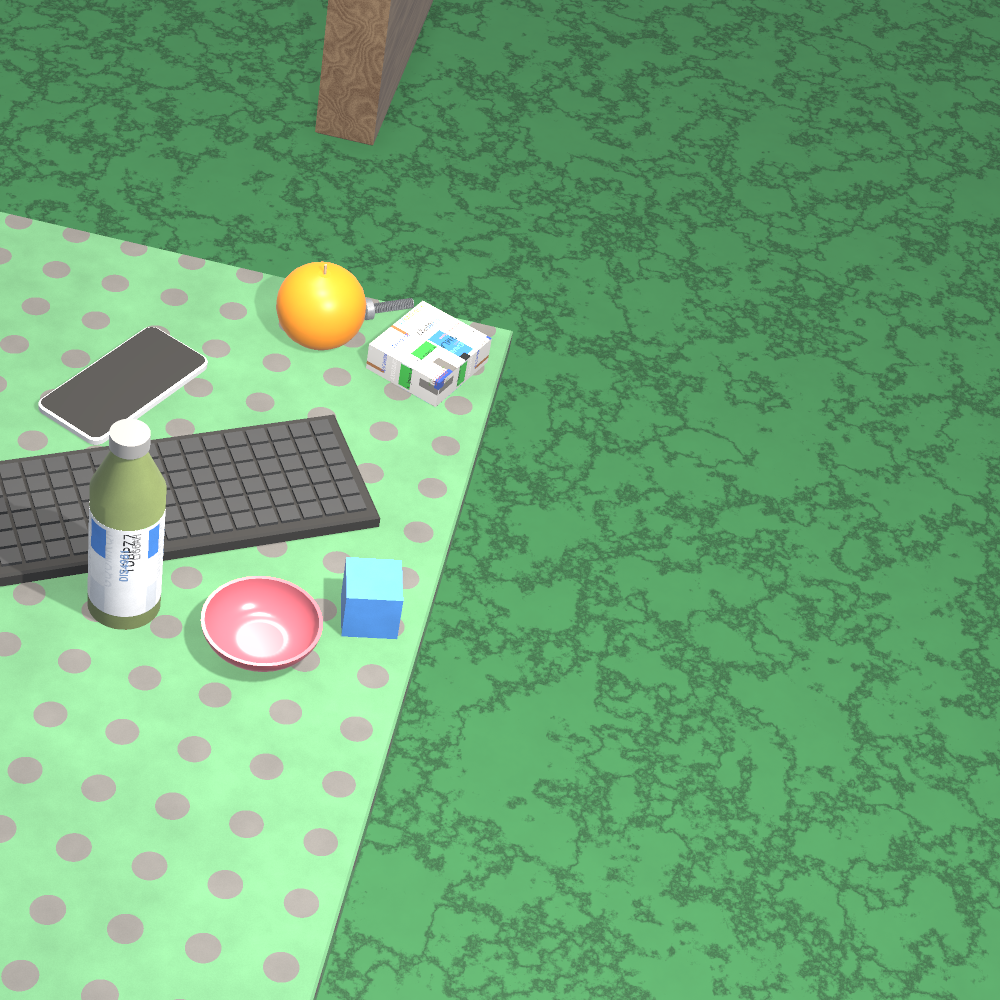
[request] Checking: how far is the spot at 304,611 from my camera right now? (Unit: metres)
[reply] Approximately 1.76 metres
[request] I want to know how far the keyboard at 203,496 is from the camera. (Unit: metres)
[reply] Approximately 1.83 metres
[request] What distance is the spot at 630,965 from the camera at? (Unit: metres)
[reply] Approximately 2.51 metres
[request] Range to the bowl at 261,623? (Unit: metres)
[reply] Approximately 1.76 metres
[request] Distance of the cube at 371,598 from the lens? (Unit: metres)
[reply] Approximately 1.74 metres
[request] Measure the straight-line distance from the cube at 371,598 to the spot at 990,594. (Unit: metres)
[reply] Approximately 1.49 metres
[request] nearer the camera? the spot at 990,594 or the spot at 139,729
[reply] The spot at 139,729
[request] Now find how far the spot at 139,729 is from the bottle at 126,531. (Unit: metres)
[reply] Approximately 0.15 metres
